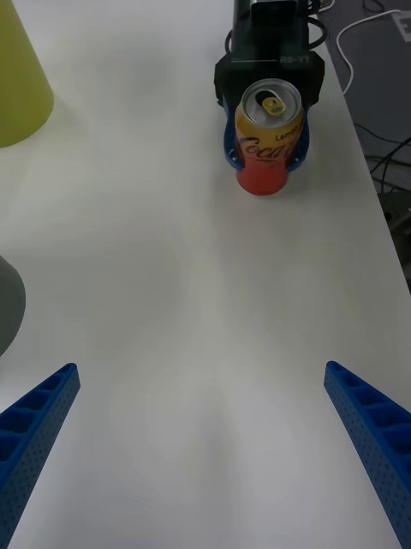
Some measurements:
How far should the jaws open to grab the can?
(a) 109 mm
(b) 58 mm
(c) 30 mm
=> (b)
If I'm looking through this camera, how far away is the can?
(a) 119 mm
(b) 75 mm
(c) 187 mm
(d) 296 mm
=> (d)
